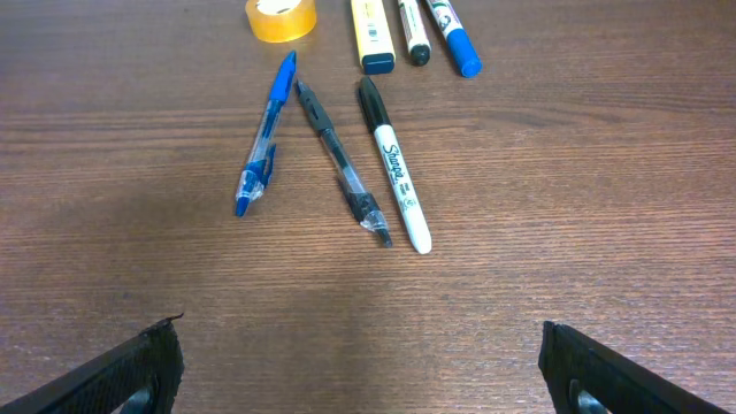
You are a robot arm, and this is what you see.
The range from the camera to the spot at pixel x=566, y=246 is 20.0 cm.
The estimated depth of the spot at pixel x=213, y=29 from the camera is 31.6 cm.
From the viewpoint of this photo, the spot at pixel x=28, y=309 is 19.5 cm away.
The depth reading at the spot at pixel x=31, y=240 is 21.6 cm.
